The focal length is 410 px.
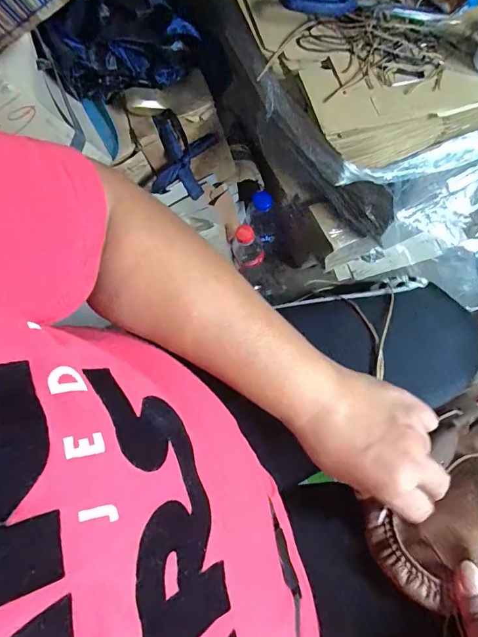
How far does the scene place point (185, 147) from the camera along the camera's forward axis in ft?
1.745

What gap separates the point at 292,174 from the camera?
0.616m

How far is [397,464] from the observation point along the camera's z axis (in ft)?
0.908

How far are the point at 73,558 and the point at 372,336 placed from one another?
0.267 m

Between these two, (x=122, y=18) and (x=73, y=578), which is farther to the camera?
(x=122, y=18)

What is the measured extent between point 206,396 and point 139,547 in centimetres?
11.9

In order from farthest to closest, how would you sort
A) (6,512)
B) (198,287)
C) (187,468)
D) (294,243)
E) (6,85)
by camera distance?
(294,243) → (6,85) → (198,287) → (187,468) → (6,512)

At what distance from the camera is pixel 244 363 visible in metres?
0.278

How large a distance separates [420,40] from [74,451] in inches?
18.94

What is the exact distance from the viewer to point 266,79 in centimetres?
41.5

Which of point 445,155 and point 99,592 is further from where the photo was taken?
point 445,155

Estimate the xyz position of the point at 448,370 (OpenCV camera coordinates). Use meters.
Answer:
(0.201, 0.048, 0.385)

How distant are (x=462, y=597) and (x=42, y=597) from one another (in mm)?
267

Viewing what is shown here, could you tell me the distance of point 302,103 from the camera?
15.98 inches

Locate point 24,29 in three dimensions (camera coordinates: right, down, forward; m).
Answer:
(-0.195, -0.266, 0.363)

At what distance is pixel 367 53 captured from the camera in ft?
1.279

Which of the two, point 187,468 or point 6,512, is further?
point 187,468

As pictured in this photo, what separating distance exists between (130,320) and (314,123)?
0.923 ft

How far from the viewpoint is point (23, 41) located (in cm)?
37.7

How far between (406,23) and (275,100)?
154mm

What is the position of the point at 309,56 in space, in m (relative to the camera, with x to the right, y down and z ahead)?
(0.073, -0.272, 0.396)

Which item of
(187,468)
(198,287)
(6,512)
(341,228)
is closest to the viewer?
(6,512)

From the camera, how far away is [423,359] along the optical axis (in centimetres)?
38.5
